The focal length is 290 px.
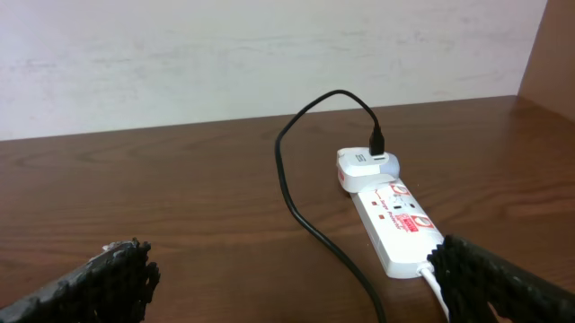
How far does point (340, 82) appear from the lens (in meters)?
0.600

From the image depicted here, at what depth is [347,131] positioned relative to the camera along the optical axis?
1.735 ft

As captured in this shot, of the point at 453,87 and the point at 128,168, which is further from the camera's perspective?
the point at 453,87

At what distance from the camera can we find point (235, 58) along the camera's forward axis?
558mm

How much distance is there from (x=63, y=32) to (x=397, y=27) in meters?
0.608

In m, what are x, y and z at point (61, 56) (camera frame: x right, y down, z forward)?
(-0.409, -0.189, 0.528)

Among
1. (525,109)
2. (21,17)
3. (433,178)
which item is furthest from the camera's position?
(525,109)

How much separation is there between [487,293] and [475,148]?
0.464 metres

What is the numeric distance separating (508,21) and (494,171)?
0.361m

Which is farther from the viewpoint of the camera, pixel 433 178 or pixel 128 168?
pixel 128 168

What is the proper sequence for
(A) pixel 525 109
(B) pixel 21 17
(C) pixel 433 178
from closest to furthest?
(C) pixel 433 178
(B) pixel 21 17
(A) pixel 525 109

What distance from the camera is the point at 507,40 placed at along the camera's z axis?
58.4cm

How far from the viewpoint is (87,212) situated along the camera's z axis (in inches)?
15.20

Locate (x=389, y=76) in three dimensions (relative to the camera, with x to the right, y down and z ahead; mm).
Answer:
(217, -173, 603)

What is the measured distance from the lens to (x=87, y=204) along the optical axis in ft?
1.317

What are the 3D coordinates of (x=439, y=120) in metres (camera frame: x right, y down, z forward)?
(0.293, -0.075, 0.549)

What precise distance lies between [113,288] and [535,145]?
1.905ft

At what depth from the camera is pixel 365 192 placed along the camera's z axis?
34.4cm

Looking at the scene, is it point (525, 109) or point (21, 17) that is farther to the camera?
point (525, 109)

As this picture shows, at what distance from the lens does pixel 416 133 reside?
508 mm

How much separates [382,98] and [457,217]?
0.354 m

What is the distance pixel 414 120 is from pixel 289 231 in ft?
1.205

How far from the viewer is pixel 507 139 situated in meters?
0.475
